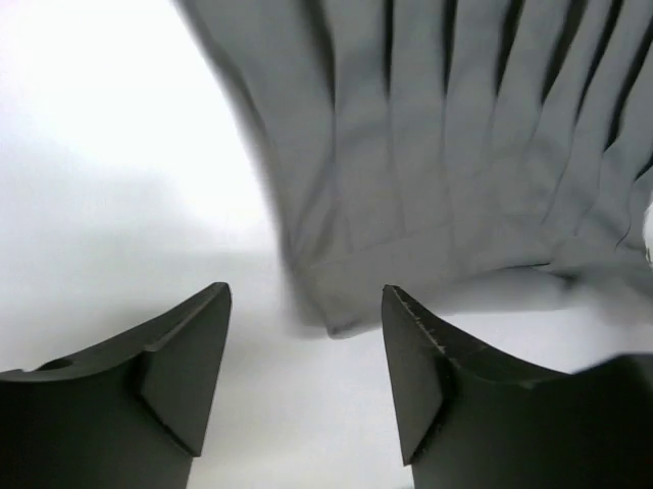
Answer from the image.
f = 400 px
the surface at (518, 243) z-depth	32.1cm
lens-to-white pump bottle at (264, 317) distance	not in this picture
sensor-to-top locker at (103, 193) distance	top locker not visible
